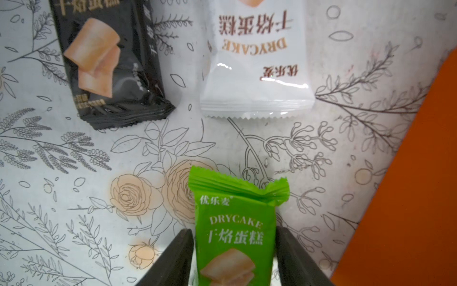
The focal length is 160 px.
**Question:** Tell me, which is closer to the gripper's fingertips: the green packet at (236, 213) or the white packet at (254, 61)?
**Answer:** The green packet.

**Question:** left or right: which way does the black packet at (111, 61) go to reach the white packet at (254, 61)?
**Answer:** Right.

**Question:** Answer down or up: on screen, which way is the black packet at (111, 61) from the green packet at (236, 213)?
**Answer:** Up.

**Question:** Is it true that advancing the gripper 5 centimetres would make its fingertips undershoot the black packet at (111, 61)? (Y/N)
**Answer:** N.

